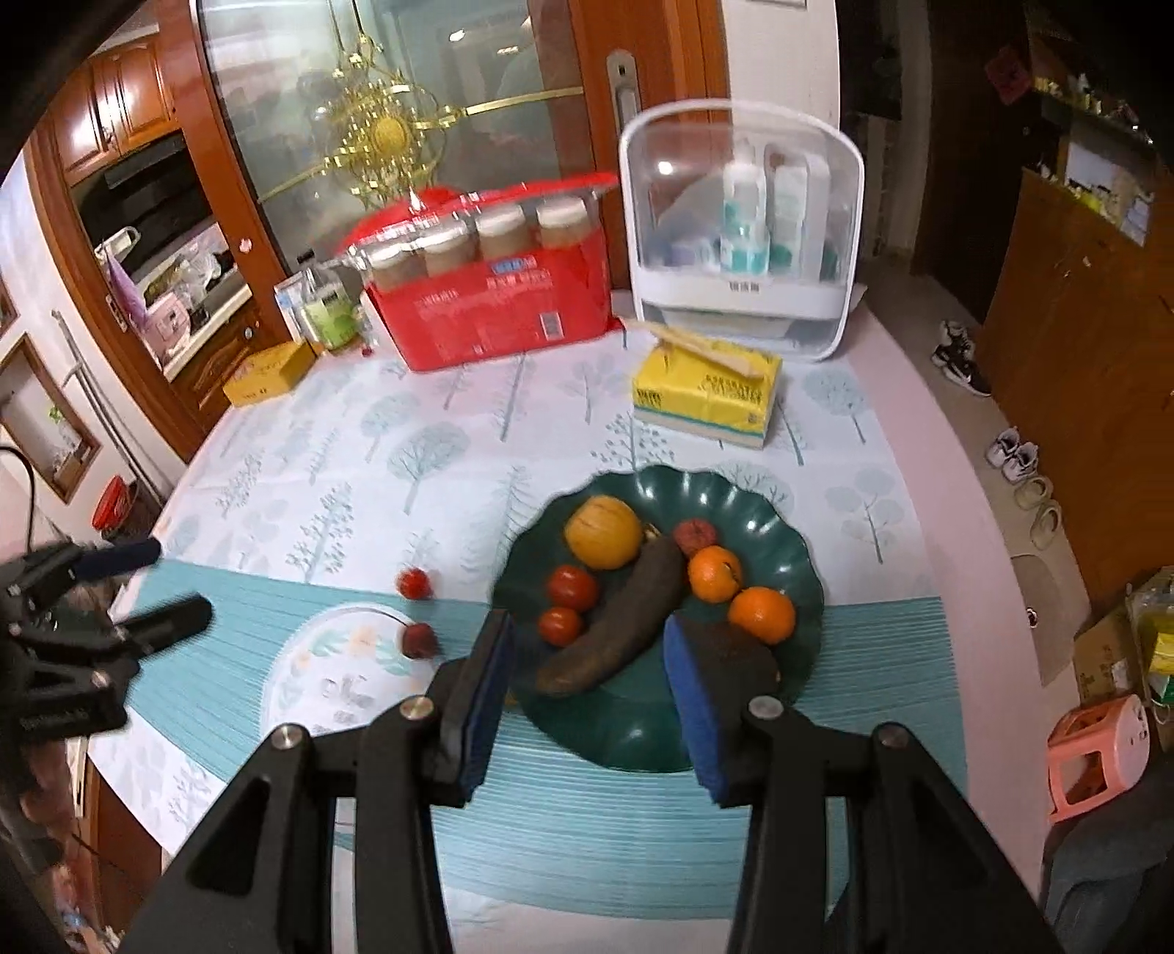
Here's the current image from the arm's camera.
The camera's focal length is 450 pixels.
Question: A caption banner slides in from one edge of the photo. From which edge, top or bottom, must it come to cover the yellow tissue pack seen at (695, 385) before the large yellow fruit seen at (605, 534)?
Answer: top

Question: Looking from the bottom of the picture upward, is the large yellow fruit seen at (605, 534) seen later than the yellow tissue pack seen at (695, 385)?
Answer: no

